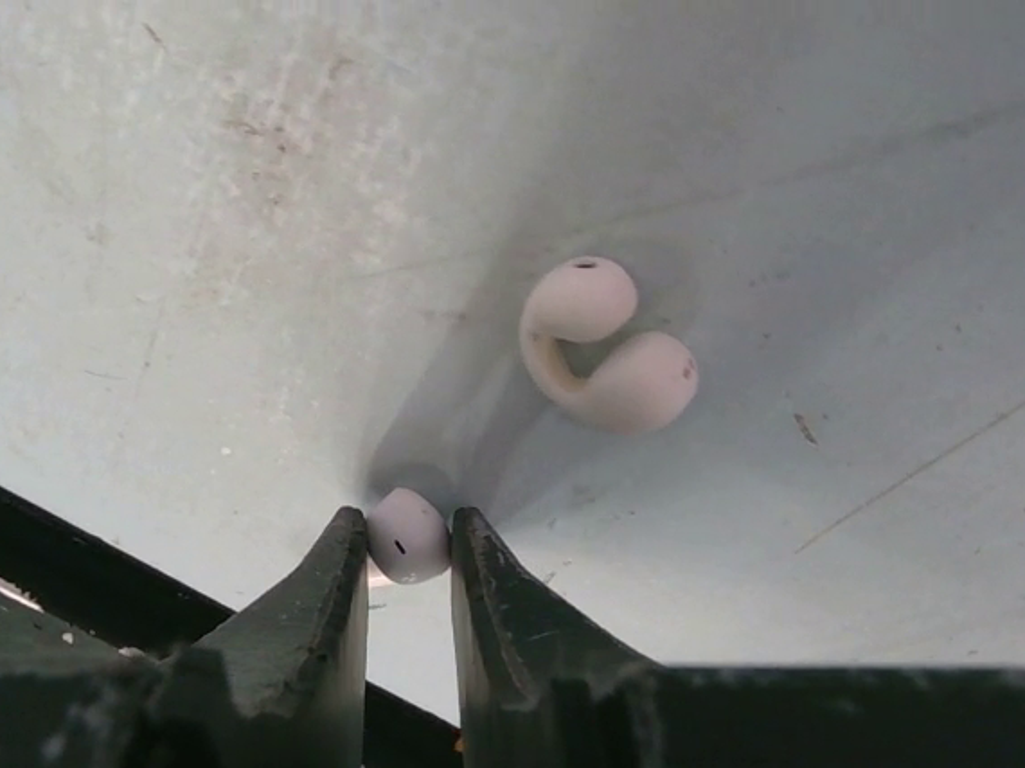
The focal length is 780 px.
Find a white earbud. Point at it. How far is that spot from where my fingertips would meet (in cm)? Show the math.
Where the fingertips would meet: pixel (410, 526), depth ≈ 14.9 cm
White earbud: pixel (409, 533), depth ≈ 14.2 cm
Forward = object depth - fingertip depth = 14.2 - 14.9 = -0.7 cm
Right of the fingertips ≈ 0.0 cm
Down from the fingertips ≈ 0.0 cm
Straight-line distance = √(forward² + right² + down²) = √((-0.7)² + 0.0² + 0.0²) = 0.7 cm
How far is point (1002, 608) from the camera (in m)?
0.135
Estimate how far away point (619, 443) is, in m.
0.132
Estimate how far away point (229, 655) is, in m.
0.080
